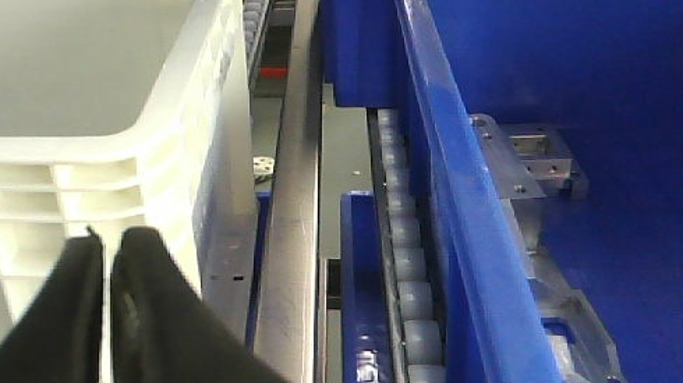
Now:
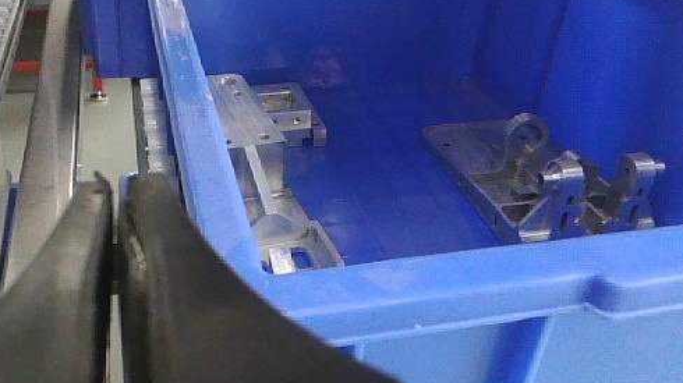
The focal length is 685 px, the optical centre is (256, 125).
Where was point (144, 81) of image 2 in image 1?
[381, 111]
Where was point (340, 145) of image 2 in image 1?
[603, 198]
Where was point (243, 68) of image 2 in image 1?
[491, 106]
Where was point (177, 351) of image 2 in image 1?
on the gripper
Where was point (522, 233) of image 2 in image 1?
out of view
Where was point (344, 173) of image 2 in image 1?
[609, 232]
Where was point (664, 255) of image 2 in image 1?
out of view
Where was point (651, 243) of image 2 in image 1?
out of view
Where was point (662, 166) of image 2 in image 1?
out of view
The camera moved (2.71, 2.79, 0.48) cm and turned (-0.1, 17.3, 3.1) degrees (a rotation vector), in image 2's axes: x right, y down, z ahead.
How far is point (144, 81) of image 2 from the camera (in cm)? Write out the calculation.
In image 1: (381, 111)
Lens distortion: small
With the camera's turn undone = (381, 111) rotated by (0.1, -17.3, -3.1) degrees = (172, 109)
Parallax in x = 172 − 144 = 28 px
Pixels from centre = 172 − 256 = -84 px
Depth = (focal length × move right − pixels from centre × move ahead) / parallax = (685 × 2.71 − (-84) × 0.48) / 28 = (1856.35 − (-40.32)) / 28 = 1896.67 / 28 = 67.7 cm
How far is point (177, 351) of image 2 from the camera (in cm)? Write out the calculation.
In image 1: it moves with the camera, so can't triangulate
Depth ≈ 6.4 cm
